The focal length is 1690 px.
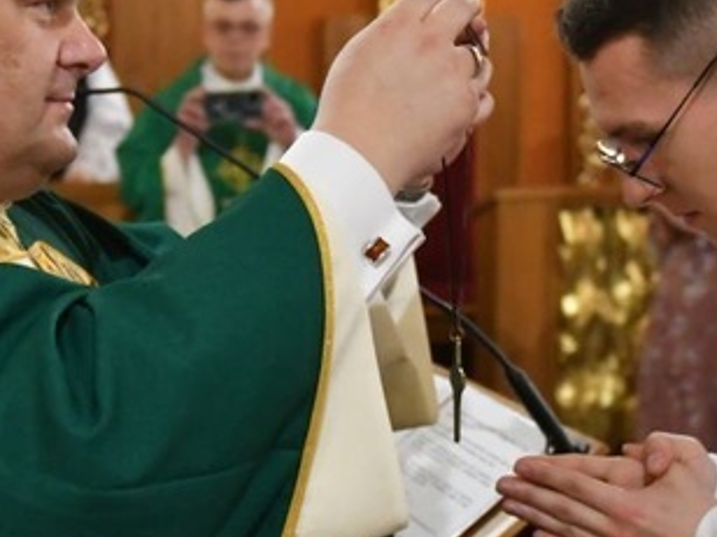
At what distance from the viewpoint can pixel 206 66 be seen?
6468 millimetres

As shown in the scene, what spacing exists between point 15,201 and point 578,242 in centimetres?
479

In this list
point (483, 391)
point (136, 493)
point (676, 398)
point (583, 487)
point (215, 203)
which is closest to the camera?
point (136, 493)

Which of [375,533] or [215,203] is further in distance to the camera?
[215,203]

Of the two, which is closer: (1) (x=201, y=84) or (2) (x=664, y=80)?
(2) (x=664, y=80)

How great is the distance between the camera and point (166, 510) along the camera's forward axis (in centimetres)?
143

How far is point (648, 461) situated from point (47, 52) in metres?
0.76

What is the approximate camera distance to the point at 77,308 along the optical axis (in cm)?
147

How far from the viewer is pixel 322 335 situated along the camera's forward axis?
4.84 ft

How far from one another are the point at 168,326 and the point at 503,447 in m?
0.85

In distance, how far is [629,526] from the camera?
5.73ft

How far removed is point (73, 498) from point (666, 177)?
0.79m

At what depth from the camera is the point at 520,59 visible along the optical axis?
863cm

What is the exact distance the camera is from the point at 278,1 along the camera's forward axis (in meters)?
8.39

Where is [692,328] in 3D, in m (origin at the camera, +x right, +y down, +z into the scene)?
(0.96, 0.17, 4.86)

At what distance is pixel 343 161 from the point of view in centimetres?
153

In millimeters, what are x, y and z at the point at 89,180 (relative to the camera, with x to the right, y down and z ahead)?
(-1025, -337, 6427)

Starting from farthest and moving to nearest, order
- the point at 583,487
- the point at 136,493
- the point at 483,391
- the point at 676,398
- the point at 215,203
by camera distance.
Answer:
the point at 215,203
the point at 676,398
the point at 483,391
the point at 583,487
the point at 136,493

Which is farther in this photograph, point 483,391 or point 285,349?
point 483,391

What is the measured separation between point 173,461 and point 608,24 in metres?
0.74

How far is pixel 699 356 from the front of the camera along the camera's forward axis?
15.9ft

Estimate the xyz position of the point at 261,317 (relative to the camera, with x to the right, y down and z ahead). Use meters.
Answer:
(-0.08, 0.04, 1.45)

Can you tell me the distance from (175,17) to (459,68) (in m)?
6.71
